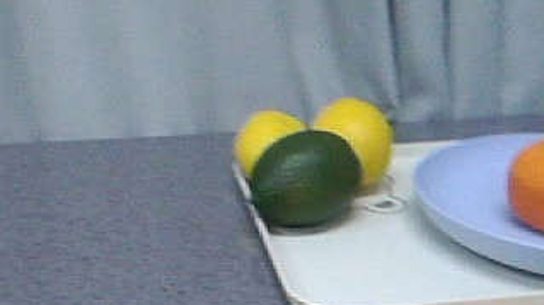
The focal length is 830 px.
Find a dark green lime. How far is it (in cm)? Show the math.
Pixel: (306, 178)
Edges: (253, 178), (358, 178)
Size in pixels = 358 - 253 = 105 px
Actual size ~ 7.4 cm
Depth = focal length * actual size / size in pixels = 830 * 7.4 / 105 = 58.5 cm
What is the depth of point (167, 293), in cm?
51.7
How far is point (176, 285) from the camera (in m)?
0.528
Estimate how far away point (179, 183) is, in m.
0.684
